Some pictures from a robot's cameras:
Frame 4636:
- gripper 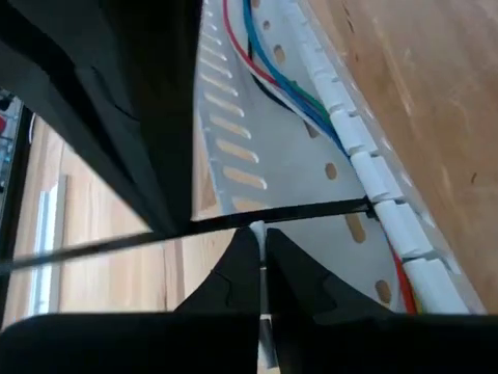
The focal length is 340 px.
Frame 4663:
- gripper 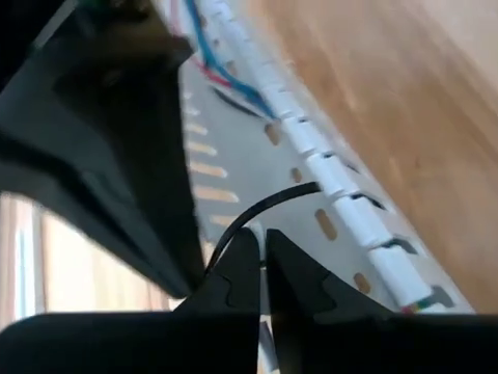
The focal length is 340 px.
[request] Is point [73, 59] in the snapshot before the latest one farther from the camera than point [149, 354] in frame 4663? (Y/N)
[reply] Y.
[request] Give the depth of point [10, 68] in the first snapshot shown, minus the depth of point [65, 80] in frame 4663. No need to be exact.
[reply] -0.03 m.
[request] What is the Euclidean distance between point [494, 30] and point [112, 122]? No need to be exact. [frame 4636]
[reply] 0.11 m.
